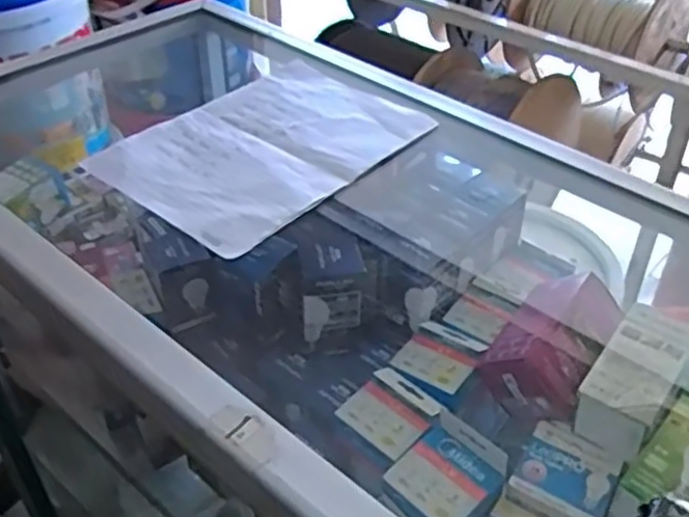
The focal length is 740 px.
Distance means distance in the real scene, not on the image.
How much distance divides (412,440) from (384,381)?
5.8 cm

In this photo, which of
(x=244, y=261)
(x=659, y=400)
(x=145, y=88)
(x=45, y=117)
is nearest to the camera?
(x=659, y=400)

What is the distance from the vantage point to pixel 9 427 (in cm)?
125.5

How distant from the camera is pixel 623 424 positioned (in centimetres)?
54.1

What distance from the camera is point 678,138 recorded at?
4.195 ft

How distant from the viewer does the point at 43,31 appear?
42.21 inches

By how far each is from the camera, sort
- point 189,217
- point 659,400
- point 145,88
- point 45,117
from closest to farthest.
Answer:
point 659,400
point 189,217
point 45,117
point 145,88

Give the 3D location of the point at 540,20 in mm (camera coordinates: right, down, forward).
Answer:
(390, -475, 1445)

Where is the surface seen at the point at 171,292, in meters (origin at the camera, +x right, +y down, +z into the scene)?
(-0.150, 0.029, 0.656)

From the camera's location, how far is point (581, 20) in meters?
1.411

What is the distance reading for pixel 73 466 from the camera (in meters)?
1.095

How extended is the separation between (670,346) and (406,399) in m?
0.202

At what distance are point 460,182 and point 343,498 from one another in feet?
1.352

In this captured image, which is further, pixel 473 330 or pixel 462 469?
pixel 473 330

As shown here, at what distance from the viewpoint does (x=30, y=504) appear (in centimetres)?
130.7

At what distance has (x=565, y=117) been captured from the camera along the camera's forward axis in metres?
1.404

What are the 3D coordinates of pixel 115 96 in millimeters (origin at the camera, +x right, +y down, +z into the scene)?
(-417, -297, 1372)

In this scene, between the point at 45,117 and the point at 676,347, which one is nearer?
the point at 676,347

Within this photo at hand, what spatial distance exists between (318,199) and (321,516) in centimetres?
26.6

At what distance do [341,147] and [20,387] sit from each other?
84.2 cm

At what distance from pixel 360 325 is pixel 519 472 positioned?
0.189 m

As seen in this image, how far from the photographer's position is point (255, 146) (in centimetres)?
63.6

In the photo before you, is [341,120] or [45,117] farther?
[45,117]
